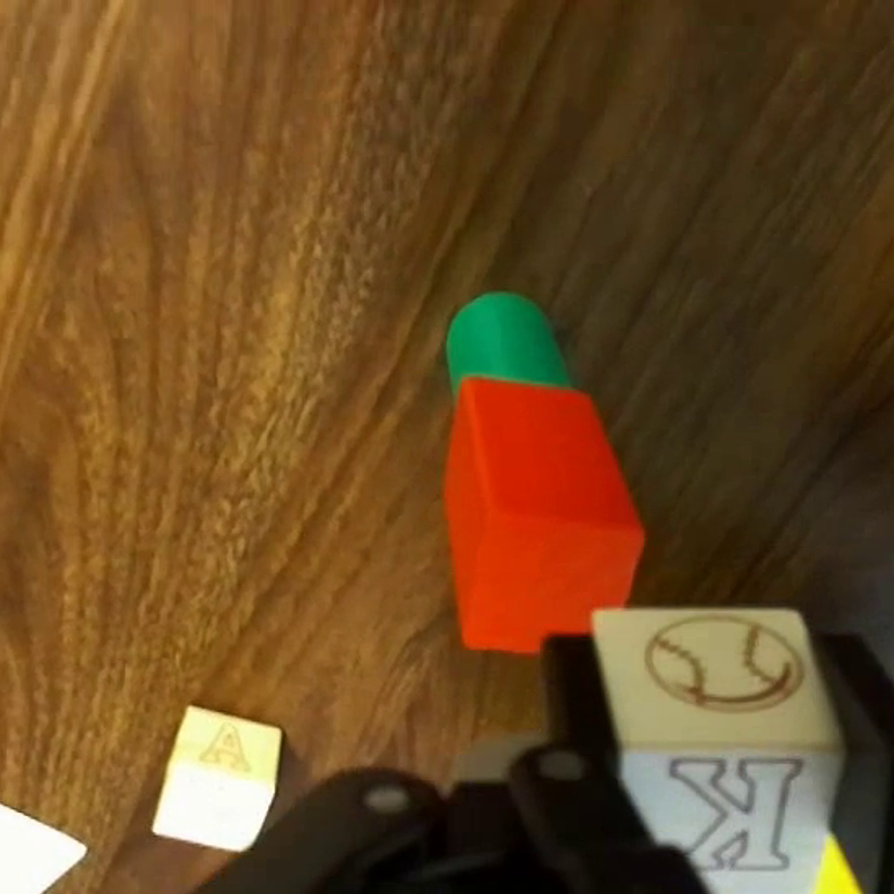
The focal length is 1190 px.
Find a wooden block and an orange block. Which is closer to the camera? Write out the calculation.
Wooden block: pixel (225, 750), depth ≈ 37.6 cm
Orange block: pixel (543, 522), depth ≈ 20.8 cm
Compare the depths: 20.8 < 37.6
Closer: orange block
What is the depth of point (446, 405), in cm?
32.6
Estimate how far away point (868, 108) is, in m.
0.29
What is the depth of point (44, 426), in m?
0.32
